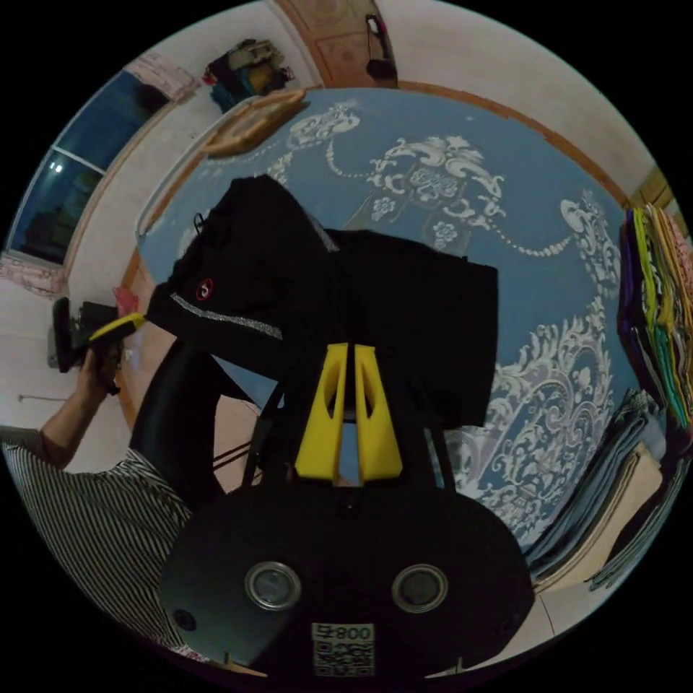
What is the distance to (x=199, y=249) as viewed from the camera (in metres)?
0.311

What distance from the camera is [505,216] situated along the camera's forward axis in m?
0.203

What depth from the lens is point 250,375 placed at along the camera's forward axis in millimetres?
273

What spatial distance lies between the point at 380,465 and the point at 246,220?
405 mm

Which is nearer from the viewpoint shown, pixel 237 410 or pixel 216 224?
pixel 216 224

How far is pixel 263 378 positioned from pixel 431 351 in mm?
219

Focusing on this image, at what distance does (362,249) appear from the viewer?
246 millimetres

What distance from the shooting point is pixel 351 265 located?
0.246 metres

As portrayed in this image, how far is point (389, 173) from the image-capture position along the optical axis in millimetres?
254

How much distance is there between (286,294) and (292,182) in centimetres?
25.5

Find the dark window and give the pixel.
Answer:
(79,173)

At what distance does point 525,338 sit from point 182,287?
0.584 meters

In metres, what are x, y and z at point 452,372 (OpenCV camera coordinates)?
(0.124, 0.022, 0.212)

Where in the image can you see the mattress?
(548, 260)

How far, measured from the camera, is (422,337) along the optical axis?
222 mm

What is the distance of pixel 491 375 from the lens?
7.98 inches

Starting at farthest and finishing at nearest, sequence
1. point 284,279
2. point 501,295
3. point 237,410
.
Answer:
point 237,410, point 284,279, point 501,295

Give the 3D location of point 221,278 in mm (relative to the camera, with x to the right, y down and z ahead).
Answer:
(-211, -127, 295)

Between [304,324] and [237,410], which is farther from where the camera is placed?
[237,410]
